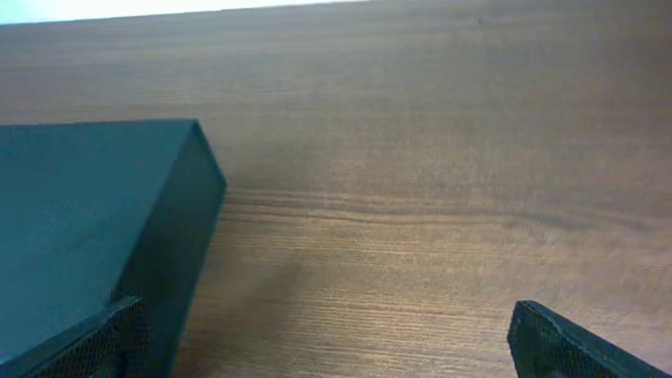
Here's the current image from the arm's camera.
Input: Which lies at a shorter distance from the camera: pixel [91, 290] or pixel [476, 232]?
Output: Looking at pixel [91, 290] and pixel [476, 232], the camera sits closer to pixel [91, 290].
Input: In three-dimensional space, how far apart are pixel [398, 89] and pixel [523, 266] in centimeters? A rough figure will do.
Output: The distance of pixel [398, 89] from pixel [523, 266] is about 23 centimetres.
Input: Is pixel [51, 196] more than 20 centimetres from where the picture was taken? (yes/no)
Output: yes
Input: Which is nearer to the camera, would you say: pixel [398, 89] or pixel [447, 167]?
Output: Pixel [398, 89] and pixel [447, 167] differ in depth, and the closer of them is pixel [447, 167].
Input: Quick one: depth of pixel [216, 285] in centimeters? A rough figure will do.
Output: Judging by eye, pixel [216, 285] is 28 centimetres from the camera.
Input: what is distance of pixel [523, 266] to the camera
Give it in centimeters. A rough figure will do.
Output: Pixel [523, 266] lies at roughly 27 centimetres from the camera.
